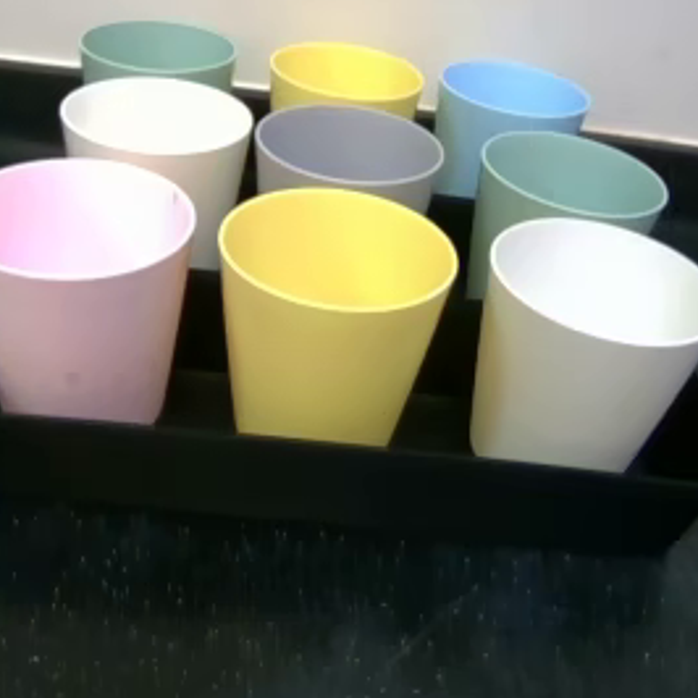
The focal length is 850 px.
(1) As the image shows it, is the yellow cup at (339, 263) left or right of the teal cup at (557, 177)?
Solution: left
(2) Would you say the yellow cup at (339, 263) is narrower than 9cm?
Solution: yes
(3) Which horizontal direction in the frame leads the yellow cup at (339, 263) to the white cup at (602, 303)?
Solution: right
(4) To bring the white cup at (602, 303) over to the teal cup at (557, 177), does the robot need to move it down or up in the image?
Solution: up
